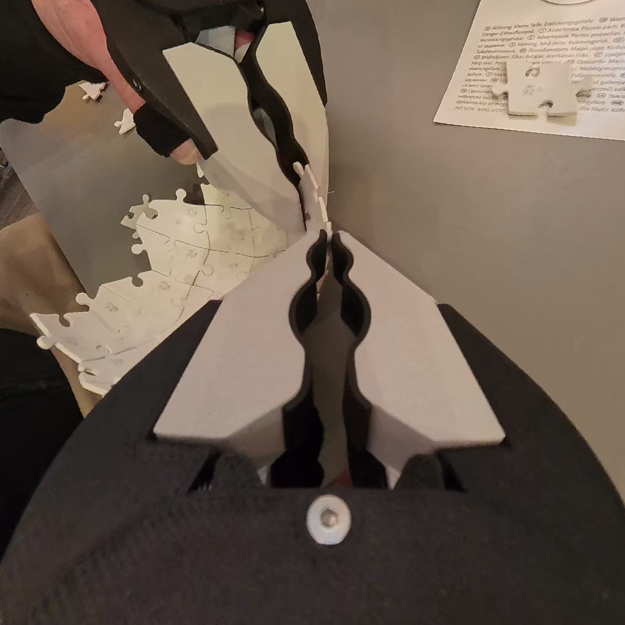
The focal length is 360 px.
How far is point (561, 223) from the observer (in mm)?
140

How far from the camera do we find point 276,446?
76 millimetres

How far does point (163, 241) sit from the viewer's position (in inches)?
8.21

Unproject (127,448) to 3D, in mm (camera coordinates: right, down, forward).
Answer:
(-31, 22, 66)

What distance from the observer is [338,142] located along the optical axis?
0.653 feet

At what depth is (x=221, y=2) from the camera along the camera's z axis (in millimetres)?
136

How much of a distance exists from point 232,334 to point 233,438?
0.087 feet

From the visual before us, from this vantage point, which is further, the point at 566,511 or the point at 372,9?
the point at 372,9

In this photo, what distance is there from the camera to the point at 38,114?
228mm

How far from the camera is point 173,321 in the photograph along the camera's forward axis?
195 mm

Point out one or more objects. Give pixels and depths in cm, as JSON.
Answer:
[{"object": "instruction sheet", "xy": [598, 33], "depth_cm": 14.0}, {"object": "grey table", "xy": [505, 258], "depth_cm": 14.9}]

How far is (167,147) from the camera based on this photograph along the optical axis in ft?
0.540

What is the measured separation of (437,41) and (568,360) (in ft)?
0.565

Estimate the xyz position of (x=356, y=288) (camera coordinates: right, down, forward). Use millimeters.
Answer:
(12, -7, 100)

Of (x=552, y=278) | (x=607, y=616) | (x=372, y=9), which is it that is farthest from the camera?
(x=372, y=9)

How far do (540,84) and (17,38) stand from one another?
10.05 inches

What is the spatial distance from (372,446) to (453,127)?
0.523 ft

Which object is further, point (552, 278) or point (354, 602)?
point (552, 278)
